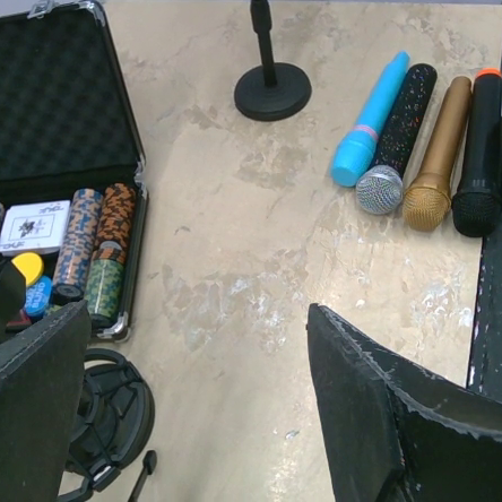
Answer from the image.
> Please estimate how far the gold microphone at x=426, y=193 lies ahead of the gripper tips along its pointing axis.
Looks like 29.1 cm.
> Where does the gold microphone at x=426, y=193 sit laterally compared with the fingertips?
Roughly 22.3 cm to the right.
